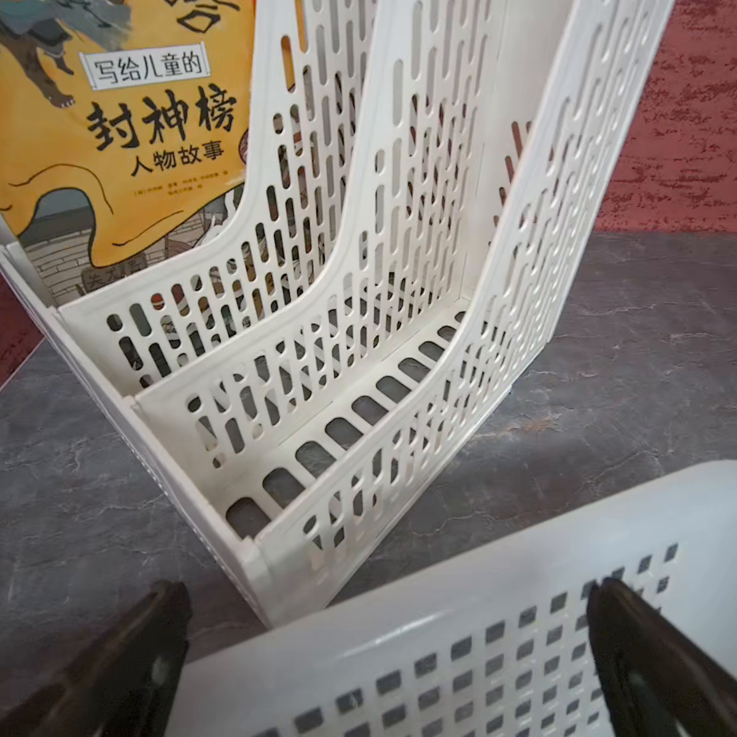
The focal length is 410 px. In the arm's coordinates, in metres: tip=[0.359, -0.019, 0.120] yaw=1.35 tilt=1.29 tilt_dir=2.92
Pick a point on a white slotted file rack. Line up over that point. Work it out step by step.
White slotted file rack: at (378, 358)
Spot straight below the gripper: (388, 605)
Gap right in the image ≈ -0.005 m
Gap up in the image ≈ 0.181 m
Image right, in the arm's axes = (cos(yaw), sin(yaw)) = (cos(1.35), sin(1.35)) = (0.219, 0.976)
Image up, in the arm's axes = (-sin(yaw), cos(yaw)) = (-0.976, 0.219)
Move = gap right × image right + gap up × image up = -0.005 × (0.219, 0.976) + 0.181 × (-0.976, 0.219) = (-0.178, 0.035) m
Target = tip + move = (0.359, -0.019) + (-0.178, 0.035) = (0.181, 0.016) m
Length of the move = √((-0.178)² + 0.035²) = 0.181 m
Lined up already (within 0.02 m)? 0.181 ≥ 0.02, so no
